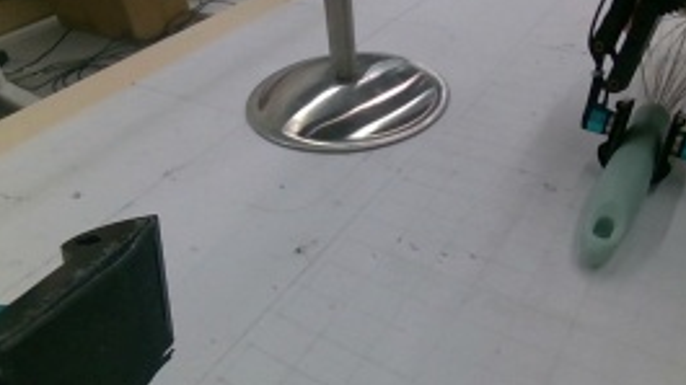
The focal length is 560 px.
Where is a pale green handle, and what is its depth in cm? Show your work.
Location: (622, 187)
Edge pixels: (600, 174), (644, 196)
Apparent size = √((644 − 600)² + (196 − 174)²) = 49 px
Physical size ≈ 2.4 cm
Depth = focal length × physical size / apparent size = 560 × 2.4 / 49 = 27.4 cm
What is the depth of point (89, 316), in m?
0.070
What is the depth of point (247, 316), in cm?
26.0
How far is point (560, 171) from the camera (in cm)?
33.5
